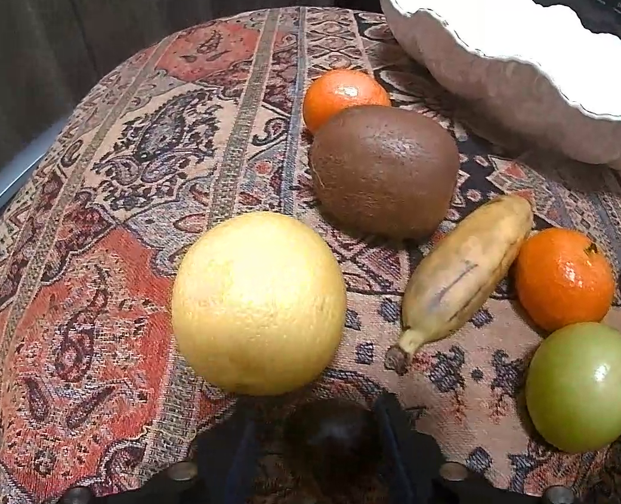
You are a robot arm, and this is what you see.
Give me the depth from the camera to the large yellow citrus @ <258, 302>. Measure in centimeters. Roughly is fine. It's about 9 cm away.
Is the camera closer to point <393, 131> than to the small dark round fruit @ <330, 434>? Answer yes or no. No
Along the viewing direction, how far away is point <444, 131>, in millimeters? It's 142 mm away.
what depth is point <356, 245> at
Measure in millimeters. Looks like 161 mm.
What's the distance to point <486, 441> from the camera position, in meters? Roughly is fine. Around 0.11 m.
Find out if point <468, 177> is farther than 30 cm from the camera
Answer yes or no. No
